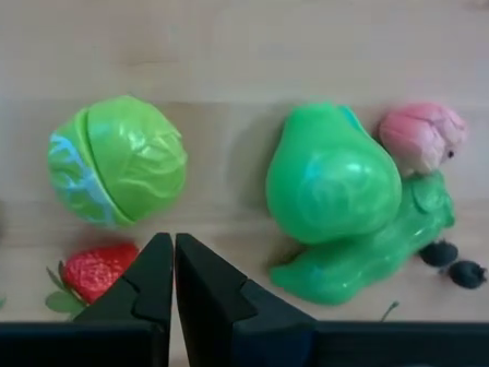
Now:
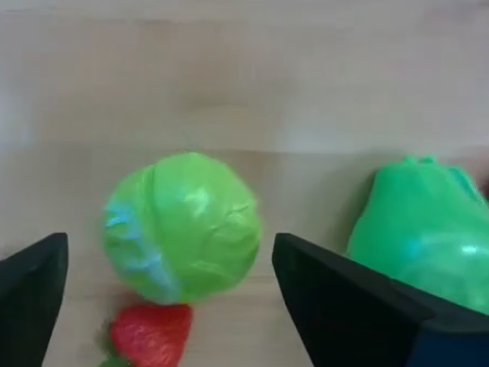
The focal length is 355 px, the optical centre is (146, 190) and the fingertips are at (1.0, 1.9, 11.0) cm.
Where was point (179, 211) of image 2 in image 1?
[108, 138]
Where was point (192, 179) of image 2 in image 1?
[120, 113]
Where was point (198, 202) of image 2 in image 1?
[124, 130]
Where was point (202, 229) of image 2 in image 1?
[128, 151]
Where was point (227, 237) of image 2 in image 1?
[150, 157]
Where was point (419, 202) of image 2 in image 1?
[313, 131]
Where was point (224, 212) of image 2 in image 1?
[147, 137]
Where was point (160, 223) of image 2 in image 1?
[93, 148]
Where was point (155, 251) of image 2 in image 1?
[89, 171]
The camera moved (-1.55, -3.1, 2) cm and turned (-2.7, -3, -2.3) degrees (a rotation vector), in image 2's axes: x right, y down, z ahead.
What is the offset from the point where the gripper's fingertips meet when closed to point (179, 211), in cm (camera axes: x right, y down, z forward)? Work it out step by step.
In image 1: (108, 138)
Lens distortion: small
Corrected for the turn = (108, 138) rotated by (2.7, 3, 2.3) degrees = (129, 120)
Shift in y = 120 - 211 = -91 px
Pixels from centre = 120 - 190 = -70 px
Depth = (focal length * move down - pixels from centre * move ahead) / shift = (355 * (-3.1) - (-70) * 2) / (-91) = (-1100.5 - (-140)) / (-91) = -960.5 / (-91) = 10.6 cm
Right of the camera = (x - centre x) * depth / focal length = (179 - 146) * 10.6 / 355 = 1.0 cm
Down from the camera = (y - centre y) * depth / focal length = (211 - 190) * 10.6 / 355 = 0.6 cm
From the fingertips = (right, down, depth) - fingertips = (1.0, 0.6, 10.6) - (1.0, 1.9, 11.0) = (0.0, -1.3, -0.4) cm
Between the fingers? maybe
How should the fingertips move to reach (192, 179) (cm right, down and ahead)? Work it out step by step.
In image 1: (120, 113)
Lens distortion: small
Corrected for the turn = (120, 113) rotated by (2.7, 3, 2.3) degrees = (142, 95)
Shift in y = 95 - 179 = -84 px
Pixels from centre = 95 - 190 = -95 px
Depth = (focal length * move down - pixels from centre * move ahead) / shift = (355 * (-3.1) - (-95) * 2) / (-84) = (-1100.5 - (-190)) / (-84) = -910.5 / (-84) = 10.8 cm
Right of the camera = (x - centre x) * depth / focal length = (192 - 146) * 10.8 / 355 = 1.4 cm
Down from the camera = (y - centre y) * depth / focal length = (179 - 190) * 10.8 / 355 = -0.3 cm
From the fingertips = (right, down, depth) - fingertips = (1.4, -0.3, 10.8) - (1.0, 1.9, 11.0) = (0.4, -2.2, -0.2) cm
Between the fingers? no
